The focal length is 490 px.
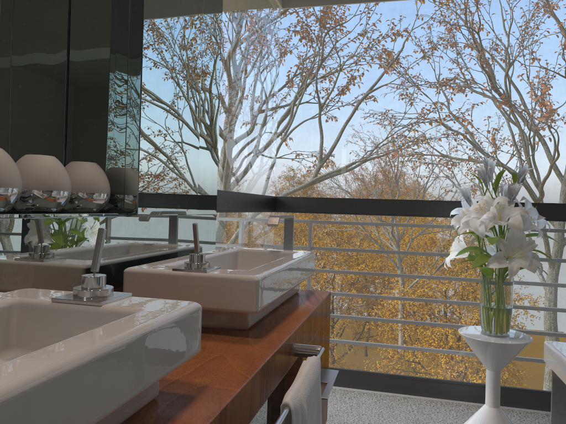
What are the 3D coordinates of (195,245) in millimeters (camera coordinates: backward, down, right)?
(-1205, 94, -215)

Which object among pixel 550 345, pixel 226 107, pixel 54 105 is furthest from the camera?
pixel 226 107

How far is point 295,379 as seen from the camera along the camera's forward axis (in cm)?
97

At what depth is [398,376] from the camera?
272 centimetres

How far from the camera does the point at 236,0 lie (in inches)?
252

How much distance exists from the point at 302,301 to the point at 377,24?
429 centimetres

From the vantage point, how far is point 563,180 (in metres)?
14.5

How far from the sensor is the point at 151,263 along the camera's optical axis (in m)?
1.31

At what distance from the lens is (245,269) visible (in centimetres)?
185

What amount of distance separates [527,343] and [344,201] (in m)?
1.18

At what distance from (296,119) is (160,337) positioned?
480 cm

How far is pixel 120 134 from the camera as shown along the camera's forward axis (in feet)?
4.44

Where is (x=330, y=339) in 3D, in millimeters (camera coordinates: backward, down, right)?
(-6924, 1869, 668)

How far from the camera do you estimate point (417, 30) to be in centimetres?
490

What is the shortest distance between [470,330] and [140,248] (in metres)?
1.59

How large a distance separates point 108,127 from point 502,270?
171cm

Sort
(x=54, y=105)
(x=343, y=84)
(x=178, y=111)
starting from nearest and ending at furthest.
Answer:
(x=54, y=105) → (x=178, y=111) → (x=343, y=84)

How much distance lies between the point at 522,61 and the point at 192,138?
3711mm

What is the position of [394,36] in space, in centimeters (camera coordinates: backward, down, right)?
(-1580, -552, 361)

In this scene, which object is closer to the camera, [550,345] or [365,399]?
[550,345]

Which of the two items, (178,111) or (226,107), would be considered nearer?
(178,111)

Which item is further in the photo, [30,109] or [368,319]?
[368,319]

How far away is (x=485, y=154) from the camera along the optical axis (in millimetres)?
15074
